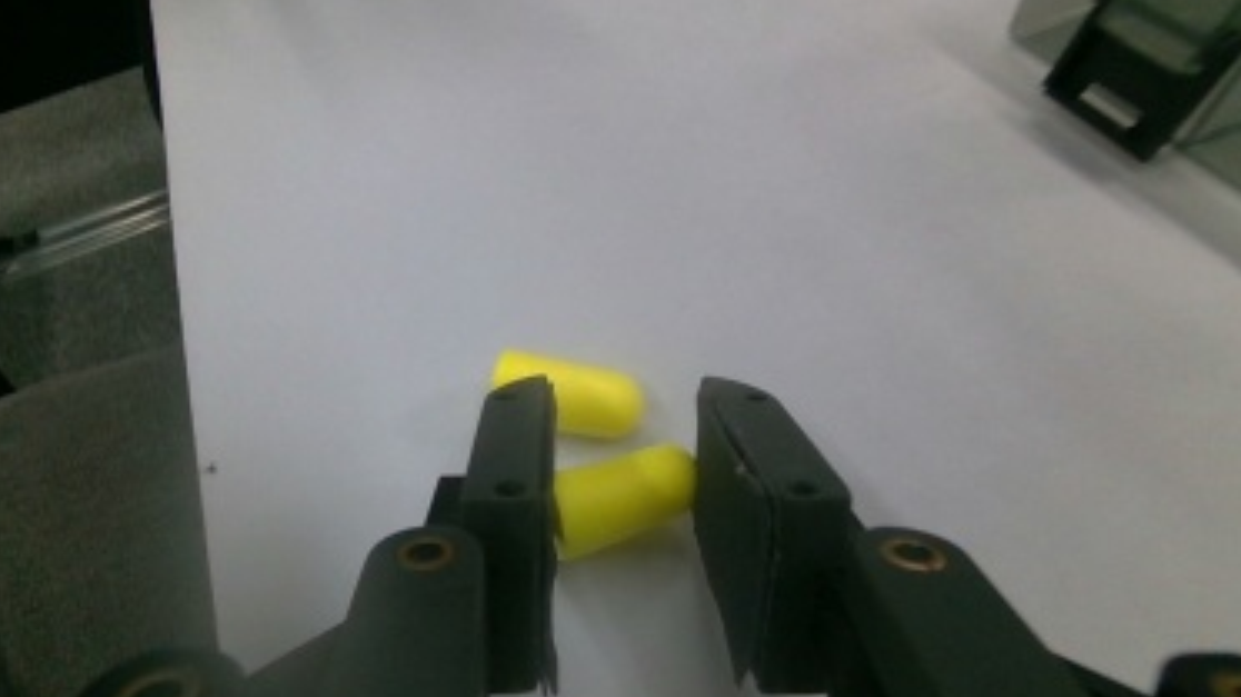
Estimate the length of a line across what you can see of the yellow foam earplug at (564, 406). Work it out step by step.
Actual span ≈ 1.1 cm
Edge pixels: (560, 431), (573, 366)
Span in the image = sqrt((573 - 560)^2 + (431 - 366)^2) = 66 px
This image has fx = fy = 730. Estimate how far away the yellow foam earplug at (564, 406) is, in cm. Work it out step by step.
Distance from the camera = focal length * actual span / span in the image = 730 * 1.1 / 66 = 12.2 cm
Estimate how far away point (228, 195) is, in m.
0.17
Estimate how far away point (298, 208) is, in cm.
16.3
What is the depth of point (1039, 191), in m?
0.14
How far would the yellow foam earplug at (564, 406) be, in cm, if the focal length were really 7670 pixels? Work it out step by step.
Distance from the camera = focal length * actual span / span in the image = 7670 * 1.1 / 66 = 127.8 cm
